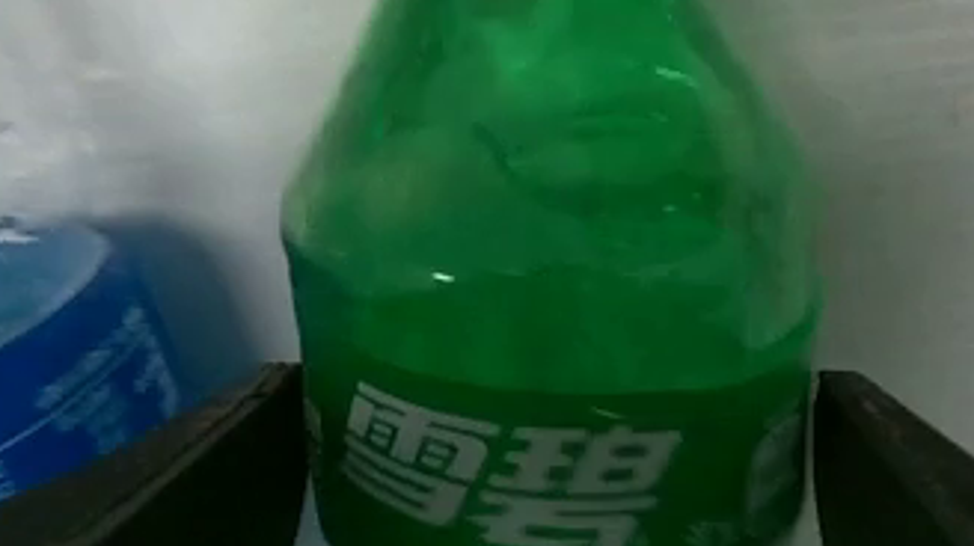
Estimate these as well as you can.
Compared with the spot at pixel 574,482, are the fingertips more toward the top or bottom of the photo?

Top

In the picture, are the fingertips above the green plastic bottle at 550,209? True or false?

False

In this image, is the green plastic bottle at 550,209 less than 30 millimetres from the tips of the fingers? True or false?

False

